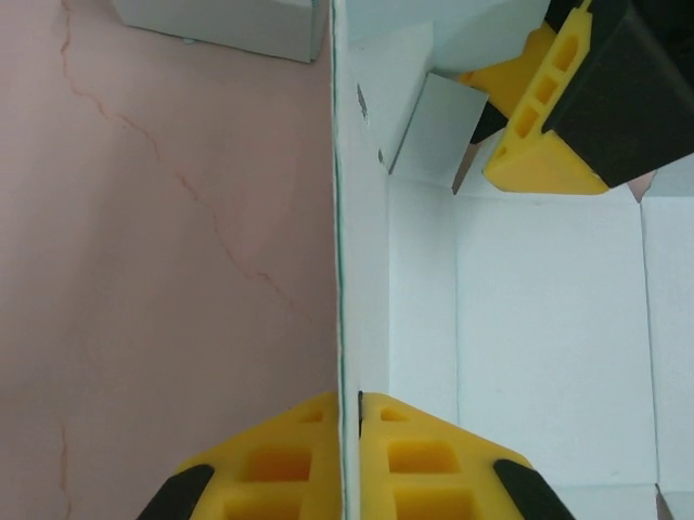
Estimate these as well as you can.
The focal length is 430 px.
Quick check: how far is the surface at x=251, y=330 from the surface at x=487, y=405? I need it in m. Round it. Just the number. 0.12
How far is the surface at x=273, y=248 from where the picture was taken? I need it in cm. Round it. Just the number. 21
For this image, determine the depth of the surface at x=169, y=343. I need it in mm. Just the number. 196
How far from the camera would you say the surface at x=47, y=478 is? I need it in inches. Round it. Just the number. 7
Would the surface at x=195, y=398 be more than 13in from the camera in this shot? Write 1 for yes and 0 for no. 0
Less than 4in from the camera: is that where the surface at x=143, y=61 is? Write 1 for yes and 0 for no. 0
